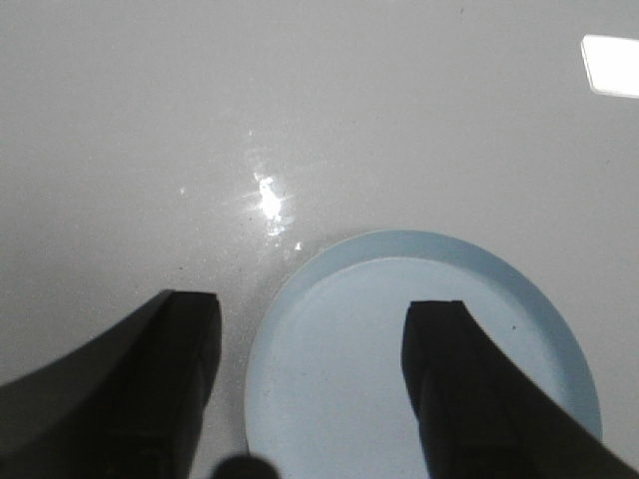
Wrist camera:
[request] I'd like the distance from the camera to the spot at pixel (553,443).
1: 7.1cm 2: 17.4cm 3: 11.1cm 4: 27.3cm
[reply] 1
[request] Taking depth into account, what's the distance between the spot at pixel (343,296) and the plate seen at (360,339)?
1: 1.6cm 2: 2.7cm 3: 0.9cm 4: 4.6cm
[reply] 2
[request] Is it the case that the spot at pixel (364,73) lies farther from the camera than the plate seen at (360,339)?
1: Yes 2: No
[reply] 1
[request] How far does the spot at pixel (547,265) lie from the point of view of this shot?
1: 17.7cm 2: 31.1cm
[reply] 2
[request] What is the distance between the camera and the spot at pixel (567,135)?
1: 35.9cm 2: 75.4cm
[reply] 1
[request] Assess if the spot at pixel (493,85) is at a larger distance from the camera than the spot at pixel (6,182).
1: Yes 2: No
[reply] 1
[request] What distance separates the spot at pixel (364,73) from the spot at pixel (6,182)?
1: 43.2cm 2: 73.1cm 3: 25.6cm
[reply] 3
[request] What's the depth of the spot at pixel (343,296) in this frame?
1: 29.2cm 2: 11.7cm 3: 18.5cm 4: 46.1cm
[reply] 1
